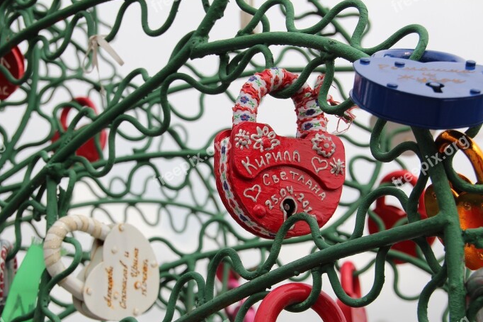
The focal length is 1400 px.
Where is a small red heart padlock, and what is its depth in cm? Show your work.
Pixel: (279, 162)
Opposite edges: (276, 68), (287, 237)
Span in pixels = sqrt((287 - 276)**2 + (237 - 68)**2) = 169 px
True span ~ 9.8 cm
Distance from the camera = focal length * true span / span in pixels = 1400 * 9.8 / 169 = 81.2 cm
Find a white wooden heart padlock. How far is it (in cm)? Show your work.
Pixel: (107, 269)
Opposite edges: (50, 228), (152, 303)
Span in pixels = sqrt((152 - 50)**2 + (303 - 228)**2) = 127 px
True span ~ 9.2 cm
Distance from the camera = focal length * true span / span in pixels = 1400 * 9.2 / 127 = 101.4 cm
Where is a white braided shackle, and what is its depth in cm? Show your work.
Pixel: (57, 244)
Opposite edges: (58, 284), (79, 215)
Span in pixels = sqrt((79 - 58)**2 + (284 - 215)**2) = 72 px
True span ~ 5.0 cm
Distance from the camera = focal length * true span / span in pixels = 1400 * 5.0 / 72 = 97.2 cm
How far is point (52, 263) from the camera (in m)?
0.96
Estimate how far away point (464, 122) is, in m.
0.71
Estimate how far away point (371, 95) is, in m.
0.73
